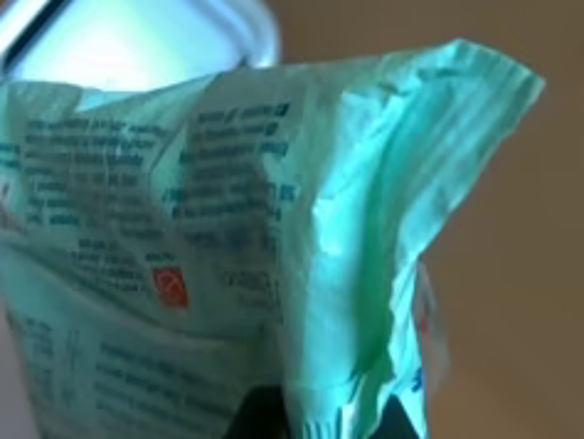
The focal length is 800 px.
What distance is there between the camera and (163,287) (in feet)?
0.34

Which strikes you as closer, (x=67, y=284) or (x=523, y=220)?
(x=67, y=284)

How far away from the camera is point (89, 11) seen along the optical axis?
0.27m

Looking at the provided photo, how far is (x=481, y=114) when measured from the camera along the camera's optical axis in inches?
3.38

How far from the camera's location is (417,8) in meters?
0.33

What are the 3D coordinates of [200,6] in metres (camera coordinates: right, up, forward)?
(-0.033, 0.078, 0.288)

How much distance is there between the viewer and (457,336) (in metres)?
0.44

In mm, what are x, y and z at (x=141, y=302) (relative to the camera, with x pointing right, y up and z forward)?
(-20, -11, 108)

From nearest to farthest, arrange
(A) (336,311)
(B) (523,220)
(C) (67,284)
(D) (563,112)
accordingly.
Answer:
1. (A) (336,311)
2. (C) (67,284)
3. (D) (563,112)
4. (B) (523,220)

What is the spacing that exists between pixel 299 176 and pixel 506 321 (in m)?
0.38

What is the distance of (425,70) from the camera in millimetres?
85

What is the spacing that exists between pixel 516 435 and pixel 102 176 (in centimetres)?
38.3

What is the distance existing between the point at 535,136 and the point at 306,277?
11.51 inches

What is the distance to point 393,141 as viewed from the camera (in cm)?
8.6

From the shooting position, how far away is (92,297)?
0.11 metres

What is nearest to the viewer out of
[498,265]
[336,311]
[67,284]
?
[336,311]

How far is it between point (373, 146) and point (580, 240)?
12.57 inches

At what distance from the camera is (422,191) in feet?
0.28

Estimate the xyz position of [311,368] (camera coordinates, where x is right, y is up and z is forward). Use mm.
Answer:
(2, -14, 80)

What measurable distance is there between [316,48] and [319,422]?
308mm

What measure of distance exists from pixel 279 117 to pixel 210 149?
1.0 cm

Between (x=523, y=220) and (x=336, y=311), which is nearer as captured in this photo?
(x=336, y=311)
